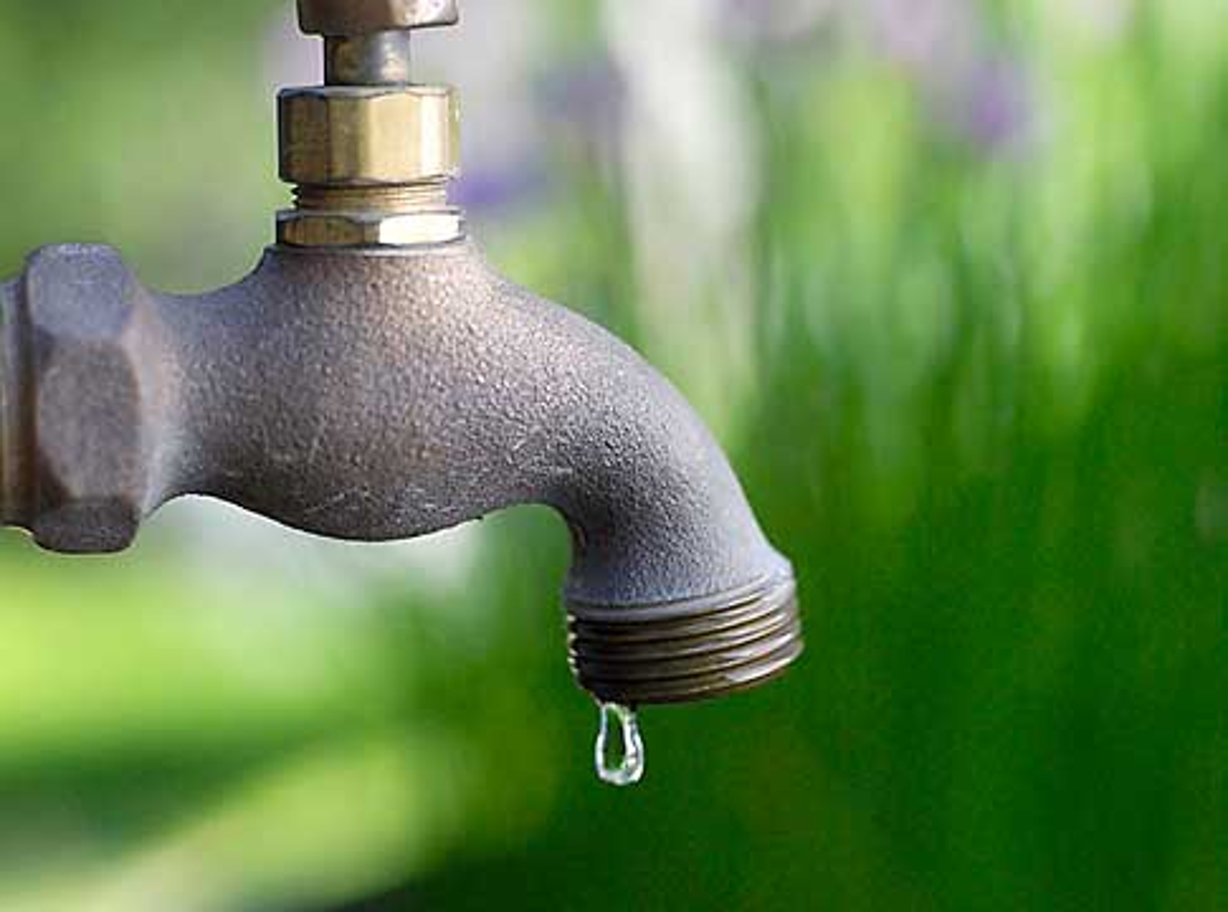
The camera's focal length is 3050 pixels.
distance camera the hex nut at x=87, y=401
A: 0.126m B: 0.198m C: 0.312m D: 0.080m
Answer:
C
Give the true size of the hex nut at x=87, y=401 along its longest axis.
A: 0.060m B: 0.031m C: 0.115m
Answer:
B
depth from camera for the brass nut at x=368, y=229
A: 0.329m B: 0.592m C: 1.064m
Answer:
A
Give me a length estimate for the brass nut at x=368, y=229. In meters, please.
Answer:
0.020m.
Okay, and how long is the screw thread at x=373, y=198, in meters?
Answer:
0.016m.
